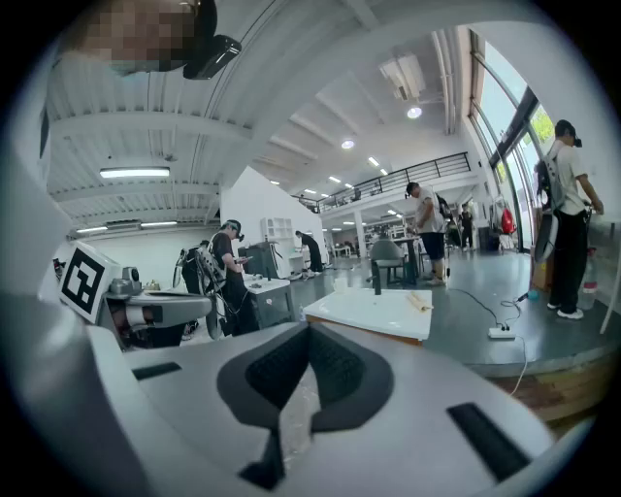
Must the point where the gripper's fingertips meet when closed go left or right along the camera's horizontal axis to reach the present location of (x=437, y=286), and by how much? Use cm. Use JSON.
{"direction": "right", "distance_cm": 183.6}

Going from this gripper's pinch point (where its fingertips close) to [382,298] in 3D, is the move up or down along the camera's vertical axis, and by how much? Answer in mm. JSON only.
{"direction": "down", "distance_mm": 222}

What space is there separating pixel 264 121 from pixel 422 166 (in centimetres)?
643.6

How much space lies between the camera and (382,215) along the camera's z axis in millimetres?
7834

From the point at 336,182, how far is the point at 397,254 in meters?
8.857

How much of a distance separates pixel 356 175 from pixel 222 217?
8.375 m

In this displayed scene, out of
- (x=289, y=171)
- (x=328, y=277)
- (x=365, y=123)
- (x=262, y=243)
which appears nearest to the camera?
(x=262, y=243)

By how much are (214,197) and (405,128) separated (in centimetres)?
783.6

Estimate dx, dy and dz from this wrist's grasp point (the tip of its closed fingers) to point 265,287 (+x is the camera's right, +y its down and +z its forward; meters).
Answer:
(-0.490, 0.330, 1.329)

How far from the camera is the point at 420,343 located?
1.335ft

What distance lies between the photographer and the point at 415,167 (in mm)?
4935

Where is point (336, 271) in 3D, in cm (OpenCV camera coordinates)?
(68.7, 63.6, 440.8)

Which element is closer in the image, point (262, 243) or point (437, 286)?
point (437, 286)

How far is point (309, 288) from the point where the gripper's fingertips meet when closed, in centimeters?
294.2

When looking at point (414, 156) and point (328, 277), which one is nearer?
point (328, 277)

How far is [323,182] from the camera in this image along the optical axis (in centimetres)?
940.2

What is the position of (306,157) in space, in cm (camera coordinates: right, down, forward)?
(-44.3, -539.6, 764.0)

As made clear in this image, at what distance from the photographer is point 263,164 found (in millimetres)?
7484

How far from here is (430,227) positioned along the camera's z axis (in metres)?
1.727

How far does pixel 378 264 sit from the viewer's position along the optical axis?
6.837ft

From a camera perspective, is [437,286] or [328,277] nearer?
[437,286]

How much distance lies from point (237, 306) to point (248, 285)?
410mm

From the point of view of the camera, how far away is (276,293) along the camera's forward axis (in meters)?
1.444

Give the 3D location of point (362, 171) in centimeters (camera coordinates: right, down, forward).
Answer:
(293.8, -479.4, 795.7)

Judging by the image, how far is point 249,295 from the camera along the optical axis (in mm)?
1385

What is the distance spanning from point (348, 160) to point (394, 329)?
8.360 metres

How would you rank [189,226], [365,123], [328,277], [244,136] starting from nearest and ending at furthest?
[244,136]
[328,277]
[189,226]
[365,123]
